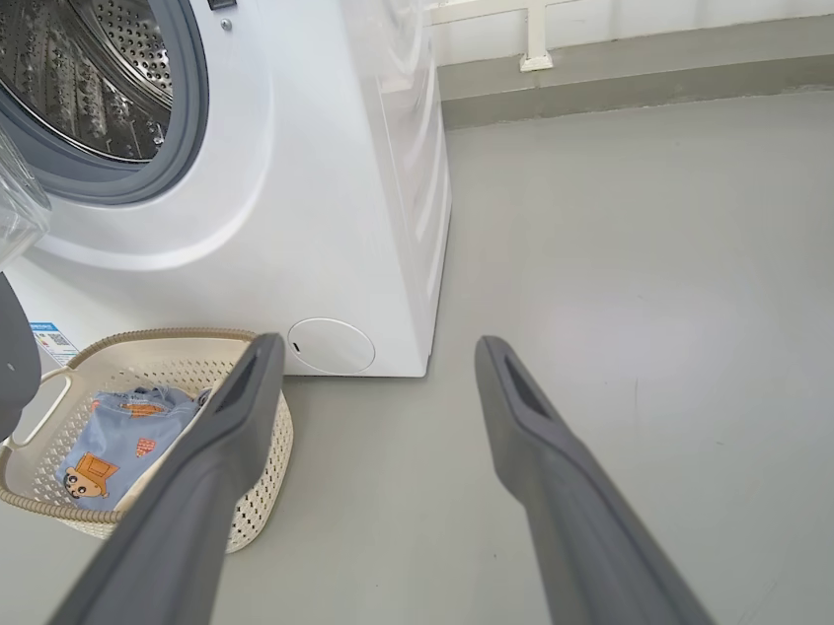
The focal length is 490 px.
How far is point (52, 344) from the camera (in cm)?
73.0
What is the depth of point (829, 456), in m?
0.459
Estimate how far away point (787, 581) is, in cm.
39.6
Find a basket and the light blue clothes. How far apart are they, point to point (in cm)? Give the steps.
Basket: pixel (170, 339), depth ≈ 60.8 cm
Light blue clothes: pixel (120, 448), depth ≈ 53.2 cm
Difference across the image ≈ 11.7 cm
Depth difference = 60.8 − 53.2 = 7.6 cm
Straight-line distance = √(difference across the image² + depth difference²) = √(11.7² + 7.6²) = 14.0 cm
